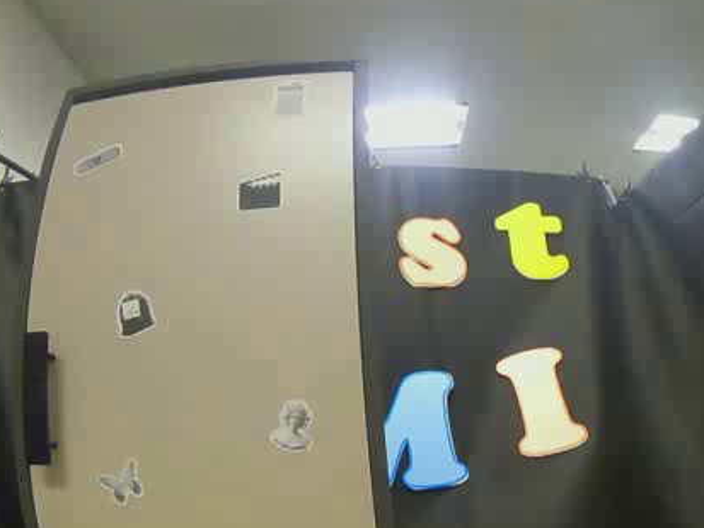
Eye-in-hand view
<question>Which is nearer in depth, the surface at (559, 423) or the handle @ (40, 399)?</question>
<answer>handle @ (40, 399)</answer>
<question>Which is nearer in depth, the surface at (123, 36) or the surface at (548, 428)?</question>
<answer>surface at (548, 428)</answer>
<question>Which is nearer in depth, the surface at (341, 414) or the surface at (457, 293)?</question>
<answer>surface at (341, 414)</answer>
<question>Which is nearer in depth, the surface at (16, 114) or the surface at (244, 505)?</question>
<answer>surface at (244, 505)</answer>
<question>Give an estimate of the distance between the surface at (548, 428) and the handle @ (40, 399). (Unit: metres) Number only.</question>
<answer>1.11</answer>
